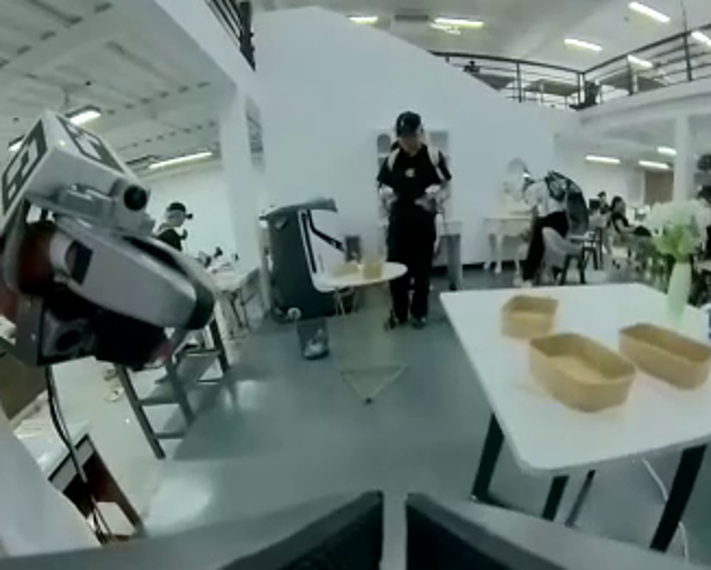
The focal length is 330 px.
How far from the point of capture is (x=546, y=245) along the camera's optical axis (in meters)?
2.287

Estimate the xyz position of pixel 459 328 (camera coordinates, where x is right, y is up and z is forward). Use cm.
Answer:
(22.1, -9.1, 67.5)

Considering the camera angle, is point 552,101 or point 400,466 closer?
point 400,466

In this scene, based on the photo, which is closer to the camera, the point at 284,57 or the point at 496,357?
the point at 496,357

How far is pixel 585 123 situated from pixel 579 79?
30.36 inches

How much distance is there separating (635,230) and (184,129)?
260.03 inches

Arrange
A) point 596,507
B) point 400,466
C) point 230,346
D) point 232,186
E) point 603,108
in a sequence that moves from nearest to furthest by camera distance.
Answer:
point 596,507 < point 400,466 < point 230,346 < point 232,186 < point 603,108

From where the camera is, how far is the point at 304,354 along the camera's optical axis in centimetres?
236.4

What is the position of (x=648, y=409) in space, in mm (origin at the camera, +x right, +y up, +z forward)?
(394, -158, 321)

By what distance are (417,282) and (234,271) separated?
1.799 metres

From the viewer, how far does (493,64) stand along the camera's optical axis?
4.564 meters

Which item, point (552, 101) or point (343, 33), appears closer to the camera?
point (343, 33)

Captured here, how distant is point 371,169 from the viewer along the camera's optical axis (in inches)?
158.16

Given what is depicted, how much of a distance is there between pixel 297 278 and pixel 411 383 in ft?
5.349

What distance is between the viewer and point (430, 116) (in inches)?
155.44

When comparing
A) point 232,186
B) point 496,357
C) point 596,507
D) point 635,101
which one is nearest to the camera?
point 496,357

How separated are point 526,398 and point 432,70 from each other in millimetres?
4644

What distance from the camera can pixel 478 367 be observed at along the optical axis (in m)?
0.508

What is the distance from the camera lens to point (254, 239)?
132.84 inches

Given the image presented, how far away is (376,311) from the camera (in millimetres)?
3198

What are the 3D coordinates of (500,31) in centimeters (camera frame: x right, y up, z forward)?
(213.5, 406.8, 431.1)

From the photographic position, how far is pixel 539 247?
3.237 m

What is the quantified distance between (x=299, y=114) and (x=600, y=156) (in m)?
4.874
